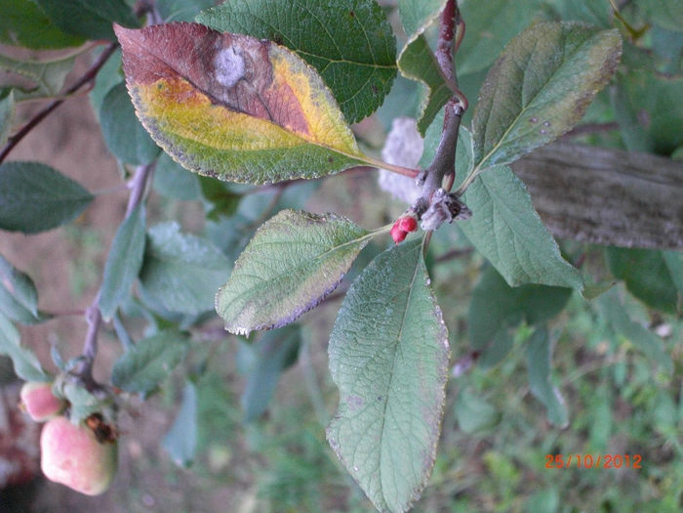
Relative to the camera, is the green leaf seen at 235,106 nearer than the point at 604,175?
yep
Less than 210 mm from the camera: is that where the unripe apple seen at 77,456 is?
nope
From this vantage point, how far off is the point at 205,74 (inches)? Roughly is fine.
Around 9 in.
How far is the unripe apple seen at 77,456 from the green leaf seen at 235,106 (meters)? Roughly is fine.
Estimated: 0.14 m.
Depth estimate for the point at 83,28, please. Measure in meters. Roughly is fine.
The point at 83,28 sits about 0.31 m away.
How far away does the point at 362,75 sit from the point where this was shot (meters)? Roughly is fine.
Its depth is about 0.26 m.
